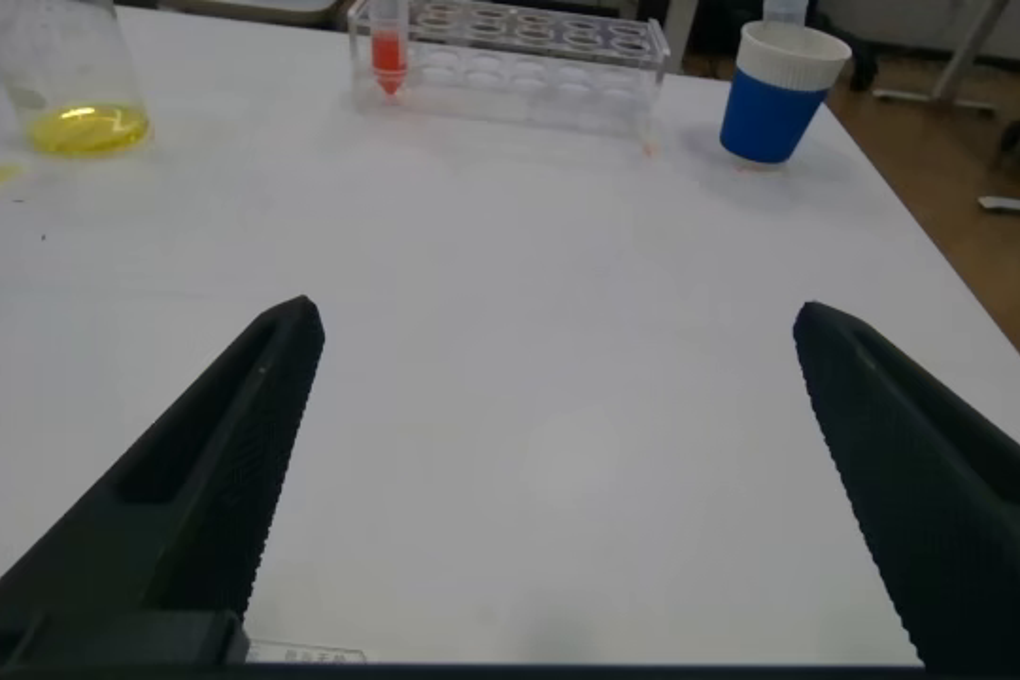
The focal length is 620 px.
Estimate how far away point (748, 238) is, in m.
0.416
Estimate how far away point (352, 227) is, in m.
0.384
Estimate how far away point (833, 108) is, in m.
2.559
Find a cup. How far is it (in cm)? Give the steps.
Position in the image: (792, 57)
Endpoints: (732, 84), (821, 103)
Size in the image = √((821 − 732)² + (103 − 84)²) = 91 px
Physical size ≈ 6.5 cm
Depth = focal length × physical size / size in the image = 620 × 6.5 / 91 = 44.3 cm
